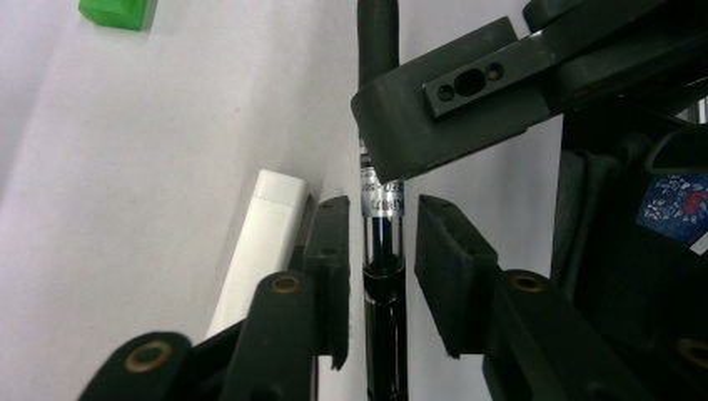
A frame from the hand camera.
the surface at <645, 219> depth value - 22.5 cm
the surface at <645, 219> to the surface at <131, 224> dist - 28.6 cm
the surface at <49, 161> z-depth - 15.5 cm
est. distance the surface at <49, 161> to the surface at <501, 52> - 18.2 cm
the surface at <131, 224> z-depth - 15.3 cm
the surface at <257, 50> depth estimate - 17.1 cm
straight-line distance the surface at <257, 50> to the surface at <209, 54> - 2.2 cm
